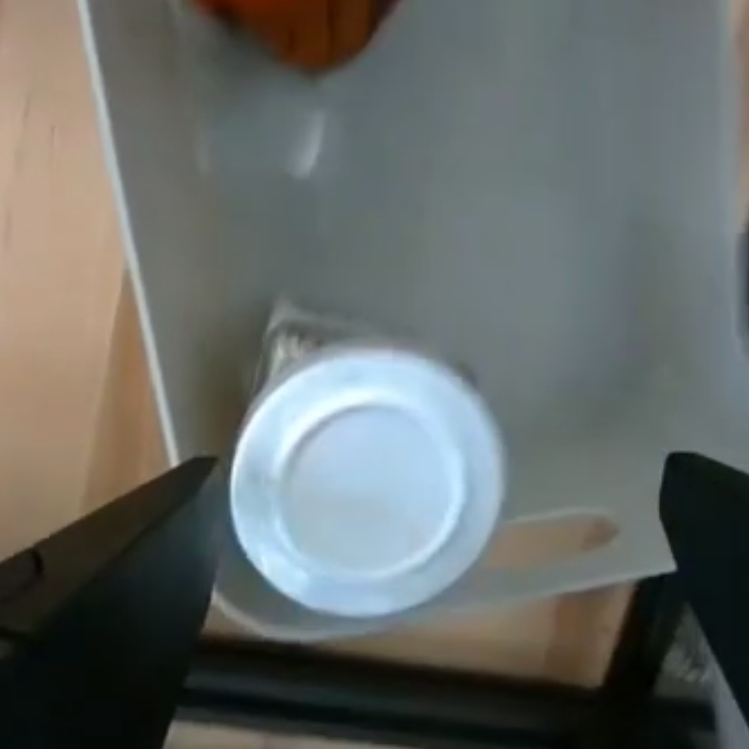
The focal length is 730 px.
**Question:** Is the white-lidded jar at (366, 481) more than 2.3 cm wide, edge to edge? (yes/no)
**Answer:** yes

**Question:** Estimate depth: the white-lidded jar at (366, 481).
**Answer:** 10.3 cm

